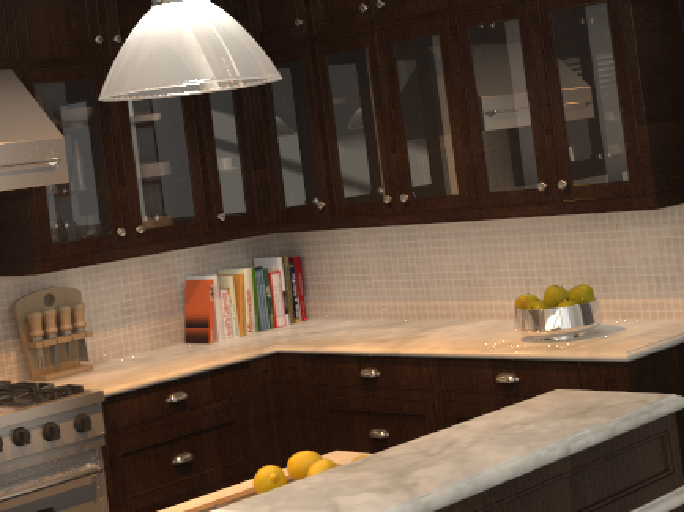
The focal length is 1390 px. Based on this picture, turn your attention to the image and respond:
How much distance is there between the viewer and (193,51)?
2255 millimetres

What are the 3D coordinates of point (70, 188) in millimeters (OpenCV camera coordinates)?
(-1063, -266, 5442)

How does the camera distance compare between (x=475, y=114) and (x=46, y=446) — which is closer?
(x=46, y=446)

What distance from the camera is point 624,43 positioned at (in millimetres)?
4733

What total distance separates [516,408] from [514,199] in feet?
7.55

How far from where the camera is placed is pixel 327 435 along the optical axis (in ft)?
18.5

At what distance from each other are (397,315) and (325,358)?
63 centimetres

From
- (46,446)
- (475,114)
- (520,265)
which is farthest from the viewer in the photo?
(520,265)

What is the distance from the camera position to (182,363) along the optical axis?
557 cm

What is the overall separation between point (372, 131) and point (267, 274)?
100 cm

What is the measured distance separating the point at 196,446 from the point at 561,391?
2.65 m

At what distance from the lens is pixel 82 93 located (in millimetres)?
5492

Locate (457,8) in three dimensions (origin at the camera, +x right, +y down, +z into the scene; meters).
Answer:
(0.44, -0.94, 5.23)

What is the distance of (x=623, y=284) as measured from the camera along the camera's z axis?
525cm

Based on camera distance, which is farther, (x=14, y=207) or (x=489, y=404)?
(x=14, y=207)

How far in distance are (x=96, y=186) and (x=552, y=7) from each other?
6.34 feet

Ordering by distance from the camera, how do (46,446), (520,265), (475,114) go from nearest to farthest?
(46,446) < (475,114) < (520,265)

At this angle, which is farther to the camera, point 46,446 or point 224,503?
point 46,446

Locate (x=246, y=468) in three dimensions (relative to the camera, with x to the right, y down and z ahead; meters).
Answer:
(-0.38, 0.83, 5.63)

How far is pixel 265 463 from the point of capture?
5.69m

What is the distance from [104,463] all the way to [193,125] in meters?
1.50

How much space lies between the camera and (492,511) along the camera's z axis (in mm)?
2493

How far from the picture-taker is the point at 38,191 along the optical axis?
5334 millimetres
